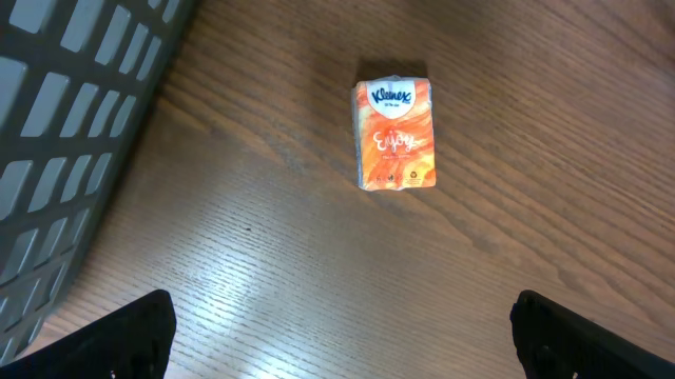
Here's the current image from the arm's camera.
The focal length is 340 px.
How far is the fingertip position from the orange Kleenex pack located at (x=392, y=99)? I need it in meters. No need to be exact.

About 0.17 meters.

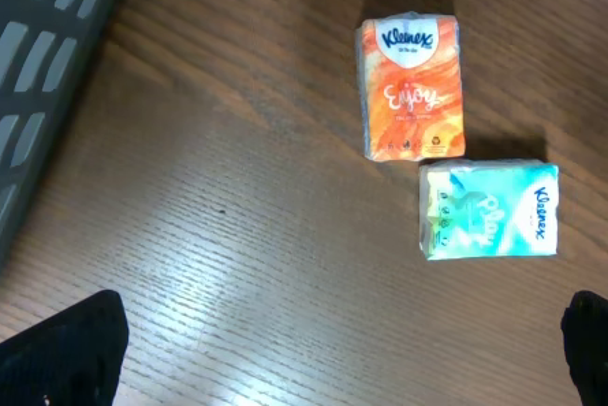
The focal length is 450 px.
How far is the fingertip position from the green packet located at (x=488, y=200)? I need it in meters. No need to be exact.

About 0.16 meters.

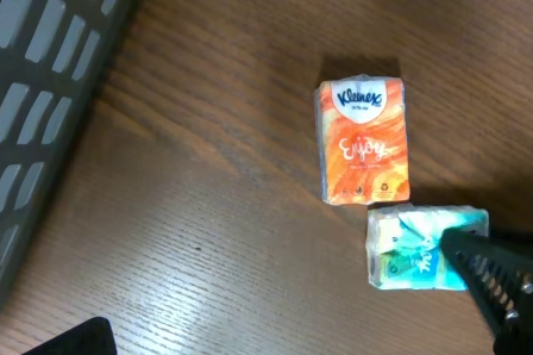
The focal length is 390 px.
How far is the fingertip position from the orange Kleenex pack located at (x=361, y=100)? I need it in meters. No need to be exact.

About 0.17 meters.

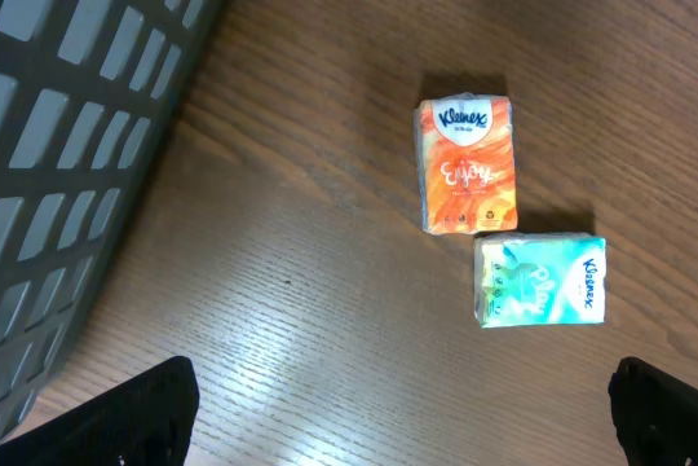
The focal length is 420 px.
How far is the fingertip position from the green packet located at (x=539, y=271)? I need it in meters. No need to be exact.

About 0.16 meters.

